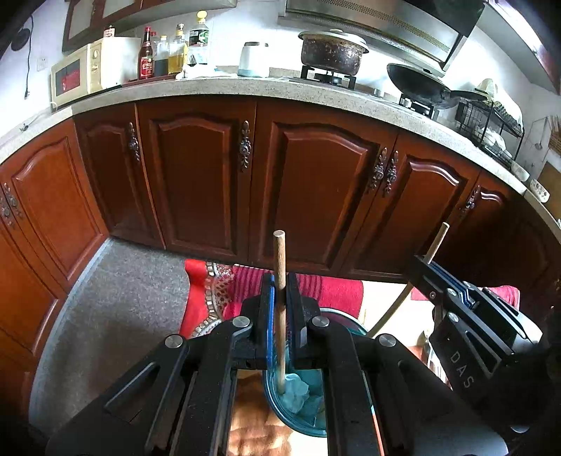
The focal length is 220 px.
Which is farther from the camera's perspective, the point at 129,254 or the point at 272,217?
the point at 129,254

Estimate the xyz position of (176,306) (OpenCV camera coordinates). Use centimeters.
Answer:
(-43.0, 32.8, 80.7)

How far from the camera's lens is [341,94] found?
0.443 metres

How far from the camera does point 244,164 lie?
62.0cm

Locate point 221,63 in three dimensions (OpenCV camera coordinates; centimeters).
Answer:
(-28.7, -84.5, 83.8)

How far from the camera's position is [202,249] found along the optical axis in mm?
901

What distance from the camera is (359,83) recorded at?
0.844m

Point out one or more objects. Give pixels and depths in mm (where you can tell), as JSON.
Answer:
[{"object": "teal glass cup", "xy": [303, 403]}, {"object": "stone counter", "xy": [224, 89], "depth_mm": 461}, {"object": "round wooden utensil handle", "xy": [279, 253]}]

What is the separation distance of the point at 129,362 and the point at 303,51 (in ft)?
4.297

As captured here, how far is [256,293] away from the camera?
12.02 inches

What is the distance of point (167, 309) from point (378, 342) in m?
0.930

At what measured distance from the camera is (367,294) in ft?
1.002

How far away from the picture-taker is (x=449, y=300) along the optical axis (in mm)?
88

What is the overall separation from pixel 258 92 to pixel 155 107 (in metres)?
0.327

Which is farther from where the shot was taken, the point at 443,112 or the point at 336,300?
the point at 443,112

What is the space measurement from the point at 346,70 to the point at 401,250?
0.715 metres

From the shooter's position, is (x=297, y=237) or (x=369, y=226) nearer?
(x=369, y=226)

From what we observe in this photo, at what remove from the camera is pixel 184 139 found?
0.579 m
